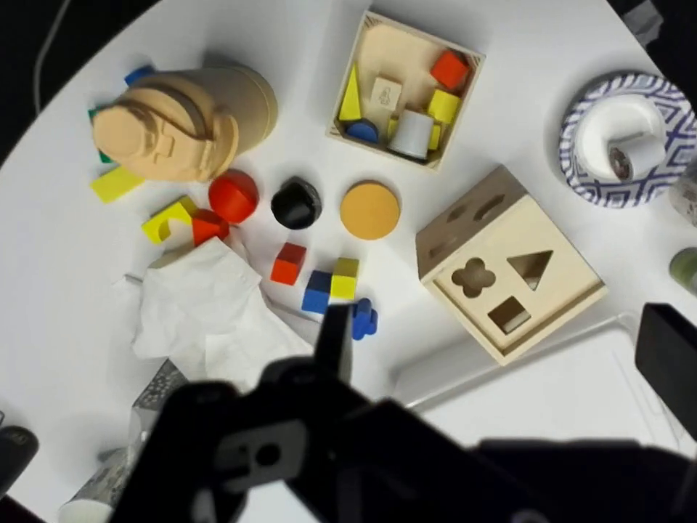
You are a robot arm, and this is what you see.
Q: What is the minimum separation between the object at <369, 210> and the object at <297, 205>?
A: 0.024 metres.
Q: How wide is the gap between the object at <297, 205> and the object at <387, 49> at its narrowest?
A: 0.066 metres.
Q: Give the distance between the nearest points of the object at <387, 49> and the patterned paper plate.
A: 0.111 metres.
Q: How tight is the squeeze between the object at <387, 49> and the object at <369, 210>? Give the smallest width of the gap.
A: 0.036 metres.
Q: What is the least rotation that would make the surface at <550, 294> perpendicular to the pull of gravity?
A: 1 deg.
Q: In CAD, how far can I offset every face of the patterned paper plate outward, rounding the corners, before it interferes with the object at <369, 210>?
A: 0.194 metres.
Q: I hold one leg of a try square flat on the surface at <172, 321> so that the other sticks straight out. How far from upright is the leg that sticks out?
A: 15 deg.
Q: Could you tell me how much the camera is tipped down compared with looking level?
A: 68 deg.
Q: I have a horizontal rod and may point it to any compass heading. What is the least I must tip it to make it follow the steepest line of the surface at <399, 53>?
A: 2 deg.
